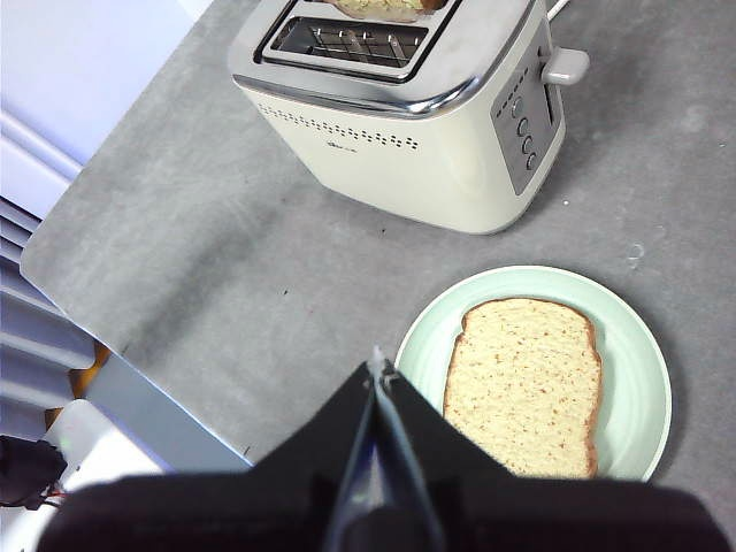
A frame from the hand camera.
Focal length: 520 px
### Grasp planning: width of the grey lever at 565,66 (meters)?
Roughly 0.028 metres.

### How far away does the mint-green plate at 639,344 sit from the point where this was shot (meters)?
Roughly 0.375 metres.

### Estimate how far the cream toaster at 403,125 lies from the mint-green plate at 639,344 in the physical scene. Give it in meters.
Roughly 0.230 metres.

